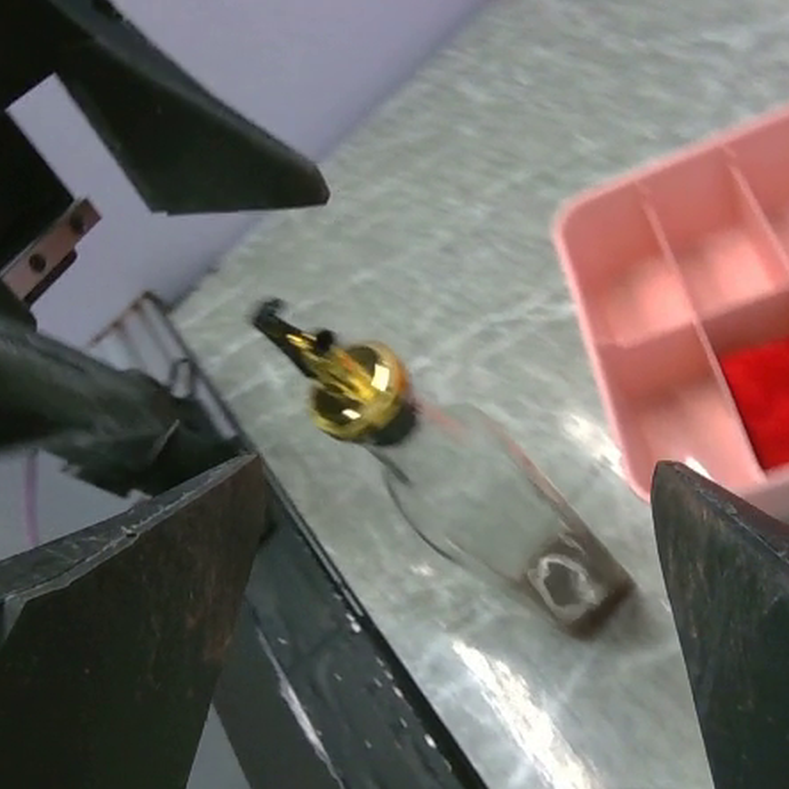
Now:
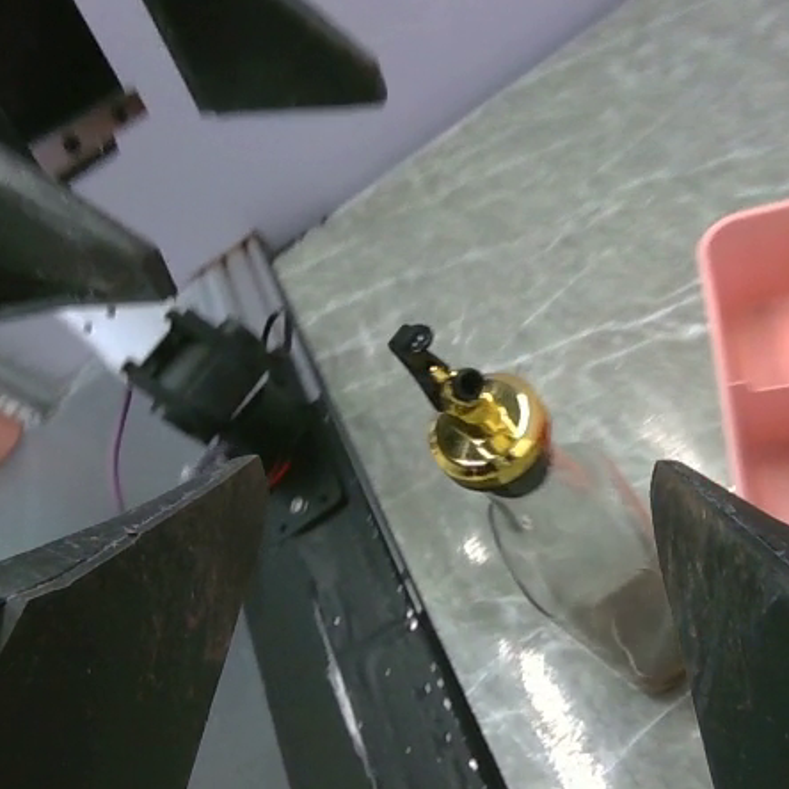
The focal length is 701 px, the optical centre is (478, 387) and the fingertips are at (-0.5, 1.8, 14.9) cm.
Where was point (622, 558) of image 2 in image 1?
[520, 507]
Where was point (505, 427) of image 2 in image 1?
[363, 378]
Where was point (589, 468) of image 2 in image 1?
[463, 421]
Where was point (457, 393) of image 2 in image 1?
[316, 353]
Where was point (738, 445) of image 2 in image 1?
[612, 397]
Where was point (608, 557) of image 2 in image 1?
[504, 505]
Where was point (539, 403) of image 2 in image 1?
[401, 362]
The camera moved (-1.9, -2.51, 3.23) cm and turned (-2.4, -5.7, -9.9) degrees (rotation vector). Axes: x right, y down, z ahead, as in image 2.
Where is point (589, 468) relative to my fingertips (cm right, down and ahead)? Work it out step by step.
Same point in image 1: (463, 421)
Lens distortion: small
Corrected for the turn = (463, 421) rotated by (2.4, 5.7, 9.9) degrees = (529, 395)
Disparity in y = 395 - 468 = -73 px
Pixels from centre = 395 - 387 = 8 px
Depth = (focal length * move down - pixels from centre * move ahead) / disparity = (701 * (-2.51) - 8 * 3.23) / (-73) = (-1759.51 - 25.84) / (-73) = -1785.35 / (-73) = 24.5 cm
Right of the camera = (x - centre x) * depth / focal length = (589 - 478) * 24.5 / 701 = 3.9 cm
Down from the camera = (y - centre y) * depth / focal length = (468 - 387) * 24.5 / 701 = 2.8 cm
Offset = (right, down, depth) - fingertips = (3.9, 2.8, 24.5) - (-0.5, 1.8, 14.9) = (4.4, 1.0, 9.6) cm
Would the fingertips close on that exact spot? no
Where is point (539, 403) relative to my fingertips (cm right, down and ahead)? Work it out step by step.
Same point in image 1: (401, 362)
Lens distortion: small
Corrected for the turn = (401, 362) rotated by (2.4, 5.7, 9.9) degrees = (479, 326)
Disparity in y = 326 - 403 = -77 px
Pixels from centre = 326 - 387 = -61 px
Depth = (focal length * move down - pixels from centre * move ahead) / disparity = (701 * (-2.51) - (-61) * 3.23) / (-77) = (-1759.51 - (-197.03)) / (-77) = -1562.48 / (-77) = 20.3 cm
Right of the camera = (x - centre x) * depth / focal length = (539 - 478) * 20.3 / 701 = 1.8 cm
Down from the camera = (y - centre y) * depth / focal length = (403 - 387) * 20.3 / 701 = 0.5 cm
Offset = (right, down, depth) - fingertips = (1.8, 0.5, 20.3) - (-0.5, 1.8, 14.9) = (2.3, -1.3, 5.4) cm
Would the fingertips close on that exact spot? no
